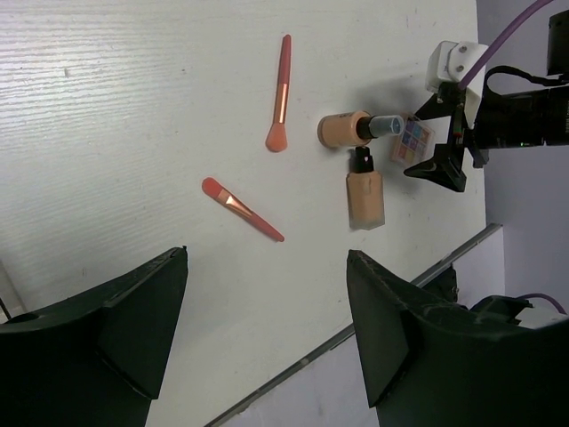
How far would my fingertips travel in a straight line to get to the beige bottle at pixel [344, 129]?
The straight-line distance between the gripper tips and the beige bottle at pixel [344, 129] is 0.253 metres.
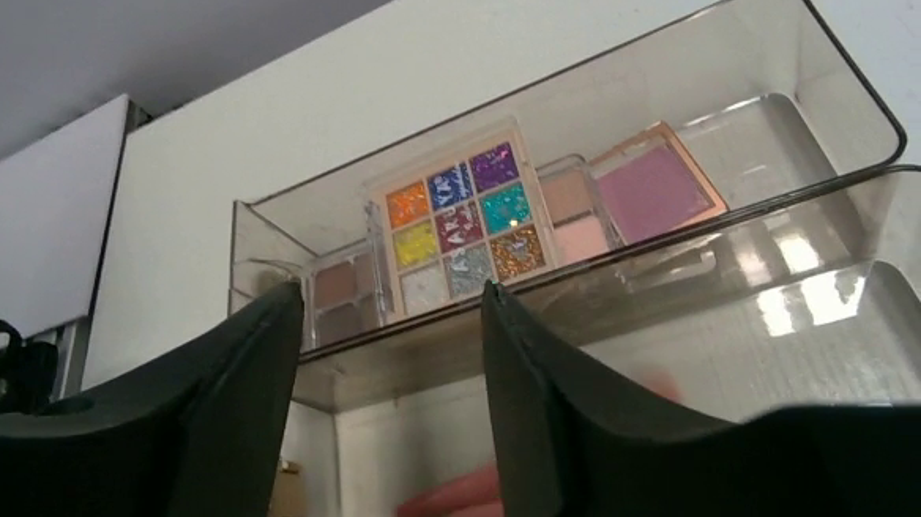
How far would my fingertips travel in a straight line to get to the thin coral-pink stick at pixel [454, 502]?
The straight-line distance between the gripper tips and the thin coral-pink stick at pixel [454, 502] is 0.120 metres.
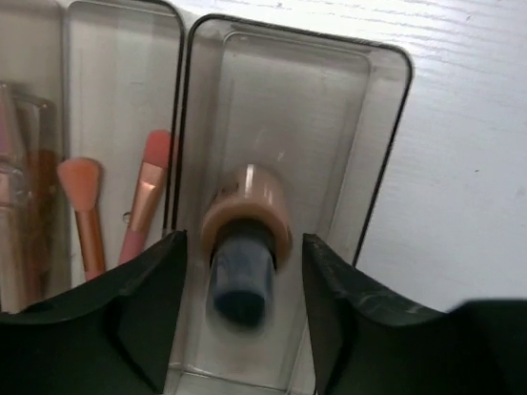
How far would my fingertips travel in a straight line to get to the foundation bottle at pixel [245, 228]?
The straight-line distance between the gripper tips and the foundation bottle at pixel [245, 228] is 0.018 metres.
